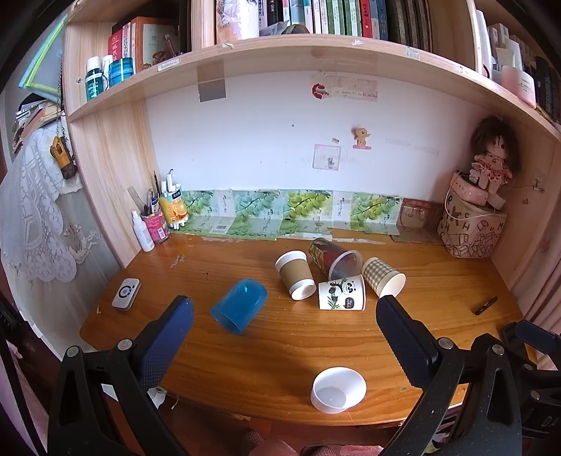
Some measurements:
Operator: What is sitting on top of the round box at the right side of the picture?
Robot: A doll with dark hair
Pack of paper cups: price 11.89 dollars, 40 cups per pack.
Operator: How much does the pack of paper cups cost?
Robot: The pack of paper cups costs 11.89 dollars.
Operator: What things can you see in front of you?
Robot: I can see several cups on a wooden desk, a doll on a round box, a shelf of books, some bottles and a pot of pens.
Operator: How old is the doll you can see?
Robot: I can't tell the doll's age from a photo.
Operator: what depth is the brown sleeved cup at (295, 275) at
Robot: The depth is 413 millimeters.
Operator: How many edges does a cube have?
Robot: A cube has 12 edges.
